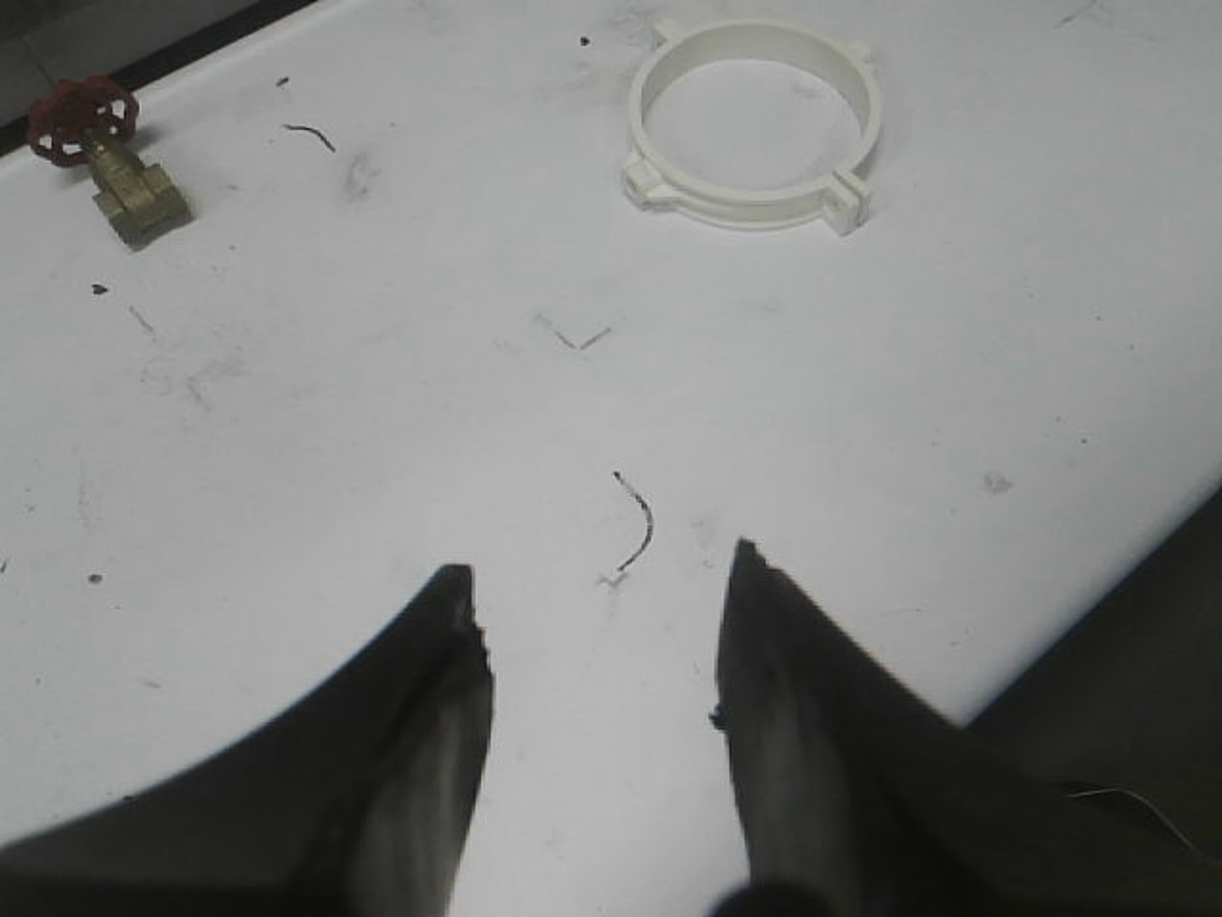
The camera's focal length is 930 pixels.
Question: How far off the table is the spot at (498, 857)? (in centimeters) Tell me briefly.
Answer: It's 0.0 centimetres up.

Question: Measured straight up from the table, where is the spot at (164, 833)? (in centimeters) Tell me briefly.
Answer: Its height is 27.2 centimetres.

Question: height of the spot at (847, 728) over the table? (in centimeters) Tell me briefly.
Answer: Its height is 25.4 centimetres.

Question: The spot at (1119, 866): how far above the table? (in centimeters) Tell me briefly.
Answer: It's 26.9 centimetres up.

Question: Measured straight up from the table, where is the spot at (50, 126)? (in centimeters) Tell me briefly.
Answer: It's 3.7 centimetres up.

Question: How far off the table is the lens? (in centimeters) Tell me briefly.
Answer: It's 33.9 centimetres up.

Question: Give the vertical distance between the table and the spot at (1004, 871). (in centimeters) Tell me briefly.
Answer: It's 27.0 centimetres up.

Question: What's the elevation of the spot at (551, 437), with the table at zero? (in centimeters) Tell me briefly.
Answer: It's 0.0 centimetres up.

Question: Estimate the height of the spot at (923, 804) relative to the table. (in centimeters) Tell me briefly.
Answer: Its height is 26.4 centimetres.

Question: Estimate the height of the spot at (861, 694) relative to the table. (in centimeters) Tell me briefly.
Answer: It's 25.0 centimetres up.

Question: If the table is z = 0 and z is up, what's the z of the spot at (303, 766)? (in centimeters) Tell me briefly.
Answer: Its height is 26.3 centimetres.

